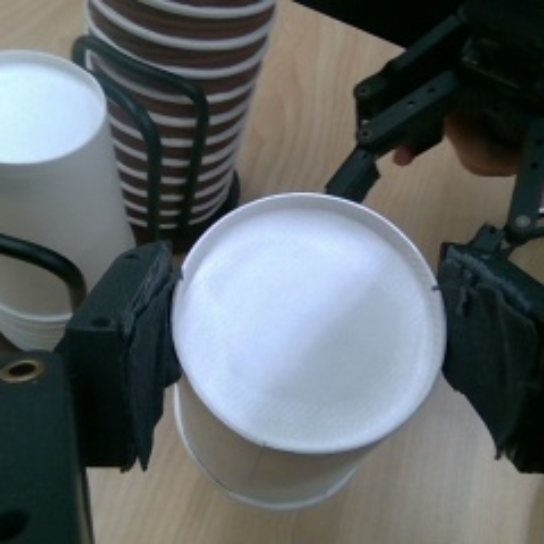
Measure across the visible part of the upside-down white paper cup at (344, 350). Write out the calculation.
Real size ≈ 5.2 cm
Edge pixels: (177, 350), (443, 350)
Size in the image = 443 - 177 = 266 px
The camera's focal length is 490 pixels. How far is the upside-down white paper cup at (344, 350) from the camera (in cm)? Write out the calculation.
Distance = focal length × real size / size in the image = 490 × 5.2 / 266 = 9.6 cm
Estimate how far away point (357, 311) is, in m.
0.101
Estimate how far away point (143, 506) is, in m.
0.234
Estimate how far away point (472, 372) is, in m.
0.093
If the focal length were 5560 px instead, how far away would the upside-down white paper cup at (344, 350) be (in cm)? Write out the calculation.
Distance = focal length × real size / size in the image = 5560 × 5.2 / 266 = 108.7 cm
